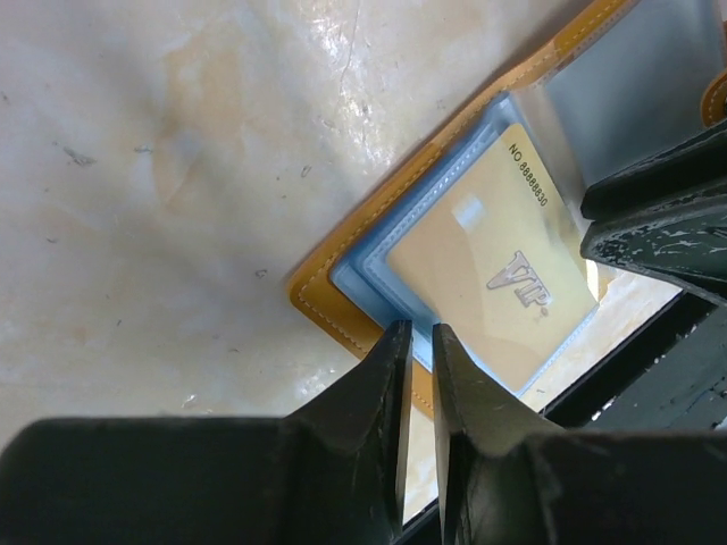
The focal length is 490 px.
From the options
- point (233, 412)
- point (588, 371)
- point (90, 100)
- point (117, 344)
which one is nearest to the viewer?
point (90, 100)

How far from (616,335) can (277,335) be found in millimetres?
161

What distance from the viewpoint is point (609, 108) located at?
0.146m

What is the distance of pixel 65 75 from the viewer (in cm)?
9.7

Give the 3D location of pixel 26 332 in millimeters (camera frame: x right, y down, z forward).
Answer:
(-71, 13, 112)

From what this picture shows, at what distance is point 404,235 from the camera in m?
0.133

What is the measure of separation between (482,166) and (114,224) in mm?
91

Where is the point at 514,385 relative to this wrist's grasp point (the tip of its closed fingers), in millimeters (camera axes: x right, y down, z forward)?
(38, 22, 26)

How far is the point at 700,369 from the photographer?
0.266m

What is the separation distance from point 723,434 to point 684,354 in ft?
0.897

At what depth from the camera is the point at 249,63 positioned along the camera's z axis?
10.8 centimetres

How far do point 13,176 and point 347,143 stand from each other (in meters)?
0.068

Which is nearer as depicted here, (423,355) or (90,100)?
(90,100)

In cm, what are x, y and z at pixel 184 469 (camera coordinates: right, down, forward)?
(-1.1, 1.2, 3.2)

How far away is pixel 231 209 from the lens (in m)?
0.120

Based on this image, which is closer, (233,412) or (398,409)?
(398,409)

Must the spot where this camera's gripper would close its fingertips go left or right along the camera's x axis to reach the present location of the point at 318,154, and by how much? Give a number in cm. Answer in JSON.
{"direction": "left", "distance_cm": 2.8}

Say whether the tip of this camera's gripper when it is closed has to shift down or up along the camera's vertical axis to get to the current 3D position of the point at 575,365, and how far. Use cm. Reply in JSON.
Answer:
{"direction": "down", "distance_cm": 2.2}

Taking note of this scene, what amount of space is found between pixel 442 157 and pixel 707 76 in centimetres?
10.0

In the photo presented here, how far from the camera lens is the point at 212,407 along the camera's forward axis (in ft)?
0.458

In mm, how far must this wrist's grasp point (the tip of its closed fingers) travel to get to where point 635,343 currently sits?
156

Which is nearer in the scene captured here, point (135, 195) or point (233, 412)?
point (135, 195)

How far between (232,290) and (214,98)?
46 mm

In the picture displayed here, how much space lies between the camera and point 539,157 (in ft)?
0.462

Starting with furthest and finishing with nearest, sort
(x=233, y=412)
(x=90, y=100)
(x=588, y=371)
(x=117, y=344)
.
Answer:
1. (x=588, y=371)
2. (x=233, y=412)
3. (x=117, y=344)
4. (x=90, y=100)

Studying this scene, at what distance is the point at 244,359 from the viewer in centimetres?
13.8

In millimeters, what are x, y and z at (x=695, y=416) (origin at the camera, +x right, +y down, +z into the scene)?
(207, 90, 283)
